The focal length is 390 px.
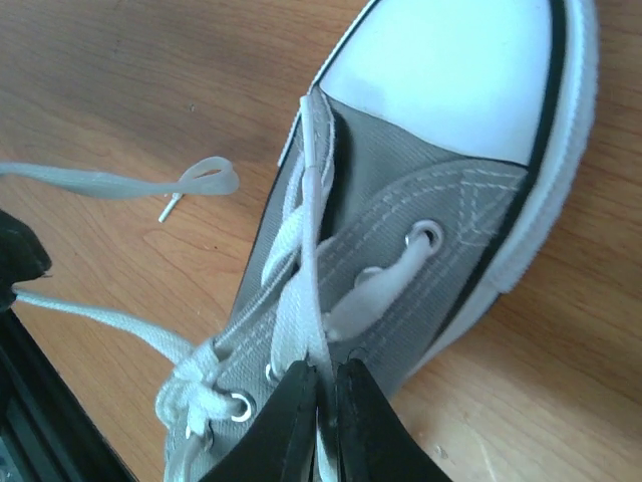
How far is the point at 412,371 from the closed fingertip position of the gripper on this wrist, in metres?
0.026

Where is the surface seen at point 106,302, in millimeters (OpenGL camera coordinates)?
(-133, -39, -242)

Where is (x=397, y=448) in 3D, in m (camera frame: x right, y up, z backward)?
(0.011, -0.029, -0.055)

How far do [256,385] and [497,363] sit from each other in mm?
78

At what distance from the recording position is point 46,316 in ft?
0.916

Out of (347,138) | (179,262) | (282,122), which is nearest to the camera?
(347,138)

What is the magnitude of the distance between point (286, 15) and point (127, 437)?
24.1cm

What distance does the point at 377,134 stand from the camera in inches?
3.96

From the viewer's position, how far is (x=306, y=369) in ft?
0.273

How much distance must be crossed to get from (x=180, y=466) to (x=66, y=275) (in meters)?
0.218

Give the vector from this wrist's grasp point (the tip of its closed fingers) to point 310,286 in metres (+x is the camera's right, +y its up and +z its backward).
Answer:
(-0.004, 0.023, 0.004)

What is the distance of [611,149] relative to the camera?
0.113 m

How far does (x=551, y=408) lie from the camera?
118 millimetres

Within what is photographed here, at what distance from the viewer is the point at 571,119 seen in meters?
0.091

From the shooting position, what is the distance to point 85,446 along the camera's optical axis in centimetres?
25.3

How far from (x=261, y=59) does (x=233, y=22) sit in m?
0.030

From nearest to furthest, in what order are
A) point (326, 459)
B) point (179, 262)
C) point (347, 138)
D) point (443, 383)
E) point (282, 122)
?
1. point (326, 459)
2. point (347, 138)
3. point (443, 383)
4. point (282, 122)
5. point (179, 262)

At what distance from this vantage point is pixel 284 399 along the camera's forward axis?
69 millimetres

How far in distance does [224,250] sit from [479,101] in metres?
0.136

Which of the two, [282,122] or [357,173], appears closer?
[357,173]

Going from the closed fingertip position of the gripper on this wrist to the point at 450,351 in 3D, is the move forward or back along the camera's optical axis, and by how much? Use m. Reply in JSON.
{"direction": "forward", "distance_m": 0.039}

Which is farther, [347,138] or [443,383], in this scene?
[443,383]

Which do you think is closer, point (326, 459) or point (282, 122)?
point (326, 459)

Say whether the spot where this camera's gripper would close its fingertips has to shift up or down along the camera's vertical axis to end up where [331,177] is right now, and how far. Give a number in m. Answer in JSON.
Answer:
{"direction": "up", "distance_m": 0.051}

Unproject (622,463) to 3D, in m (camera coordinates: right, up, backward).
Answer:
(0.084, -0.062, -0.109)

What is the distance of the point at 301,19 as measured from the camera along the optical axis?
0.174m

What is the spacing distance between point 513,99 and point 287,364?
82 mm
